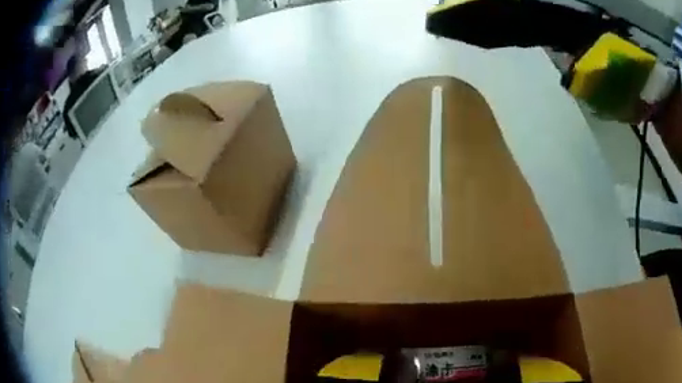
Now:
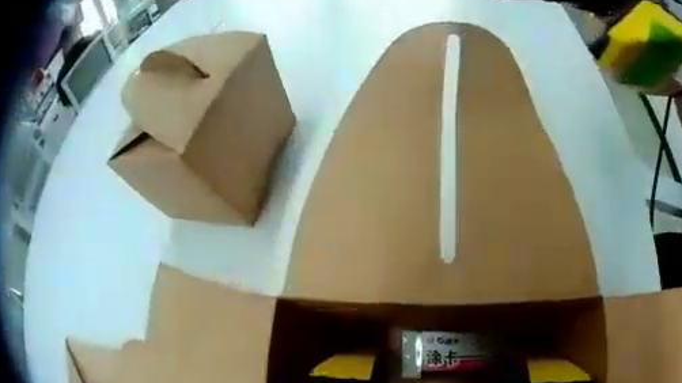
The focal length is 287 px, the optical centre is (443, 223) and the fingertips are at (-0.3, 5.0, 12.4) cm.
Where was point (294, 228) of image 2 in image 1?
[307, 248]
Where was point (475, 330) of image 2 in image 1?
[465, 338]
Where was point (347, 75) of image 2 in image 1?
[346, 127]
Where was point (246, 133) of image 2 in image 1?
[256, 173]
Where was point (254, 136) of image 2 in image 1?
[262, 176]
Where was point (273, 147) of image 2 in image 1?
[278, 188]
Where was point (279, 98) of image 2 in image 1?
[283, 144]
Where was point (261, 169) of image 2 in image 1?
[267, 206]
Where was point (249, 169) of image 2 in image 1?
[257, 204]
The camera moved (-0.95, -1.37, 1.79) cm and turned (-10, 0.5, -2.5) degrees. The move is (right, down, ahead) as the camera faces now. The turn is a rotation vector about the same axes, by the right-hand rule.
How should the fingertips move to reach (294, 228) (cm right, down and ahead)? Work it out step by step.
Same point in image 1: (307, 248)
Lens distortion: too large to triangulate
Depth ≈ 15.9 cm
Right of the camera ≈ -9.2 cm
Down from the camera ≈ 0.3 cm
Offset = (right, down, depth) - fingertips = (-9.2, 0.3, 15.9) - (-0.3, 5.0, 12.4) = (-8.9, -4.7, 3.5) cm
Would the fingertips close on that exact spot? no
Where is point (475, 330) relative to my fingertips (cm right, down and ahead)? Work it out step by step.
Same point in image 1: (465, 338)
Lens distortion: small
With the camera's turn undone = (465, 338) rotated by (10, -0.5, 2.5) degrees = (458, 284)
Disparity in y = 284 - 330 = -46 px
Pixels from centre = 284 - 223 = 61 px
Depth = (focal length · move down - pixels from centre · move ahead) / disparity = (287 · (-1.37) - 61 · 1.79) / (-46) = (-393.19 - 109.19) / (-46) = -502.38 / (-46) = 10.9 cm
Right of the camera ≈ 1.3 cm
Down from the camera ≈ 4.3 cm
Offset = (right, down, depth) - fingertips = (1.3, 4.3, 10.9) - (-0.3, 5.0, 12.4) = (1.6, -0.7, -1.5) cm
Would the fingertips close on that exact spot? yes
